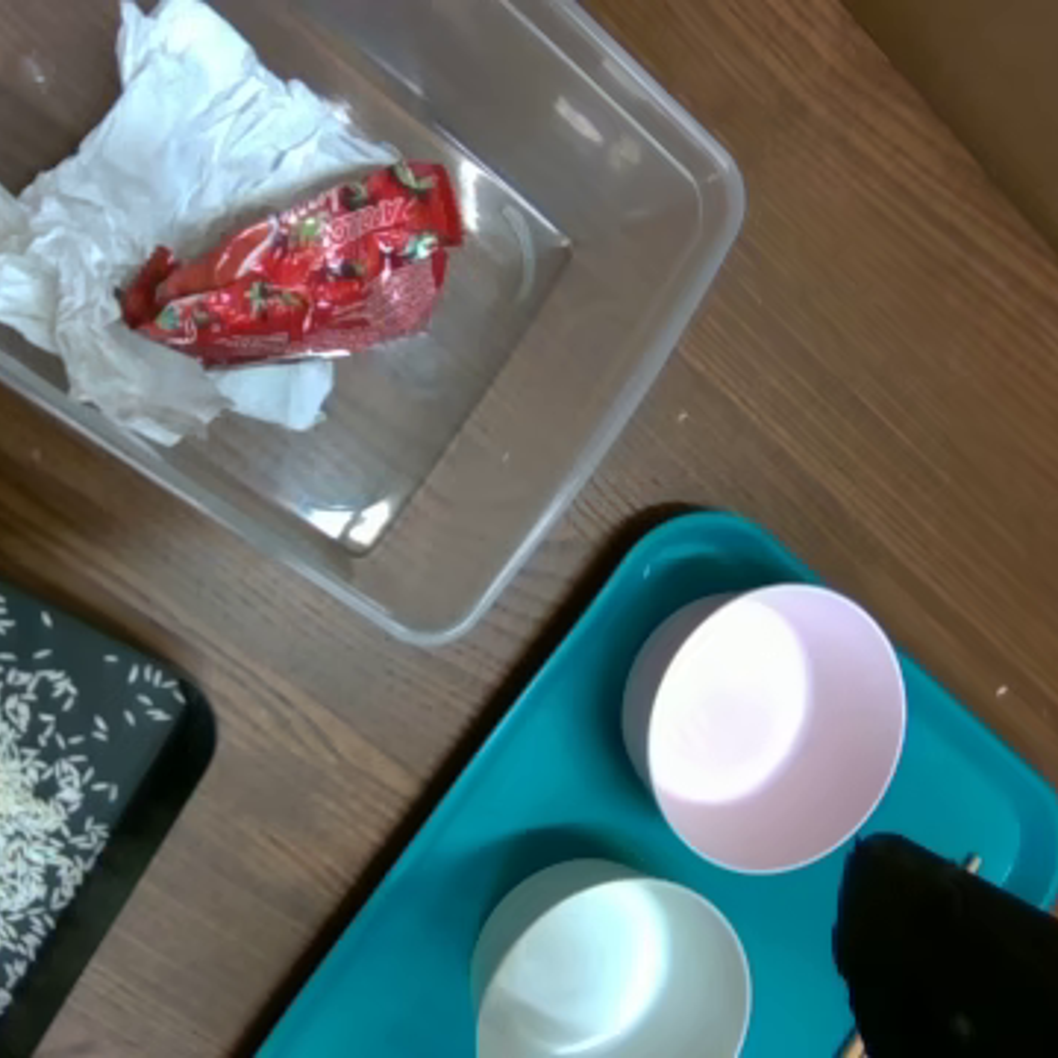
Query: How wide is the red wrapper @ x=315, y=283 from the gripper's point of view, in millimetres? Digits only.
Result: 47
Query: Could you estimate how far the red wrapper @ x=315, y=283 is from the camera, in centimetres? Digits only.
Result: 31.0
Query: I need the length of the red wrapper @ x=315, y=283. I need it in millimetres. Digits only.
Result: 113
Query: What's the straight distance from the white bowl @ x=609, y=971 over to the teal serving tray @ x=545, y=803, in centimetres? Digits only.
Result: 7.6
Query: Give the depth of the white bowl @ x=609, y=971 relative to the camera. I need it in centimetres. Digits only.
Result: 40.8
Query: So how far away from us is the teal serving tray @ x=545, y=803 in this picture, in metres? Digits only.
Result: 0.416
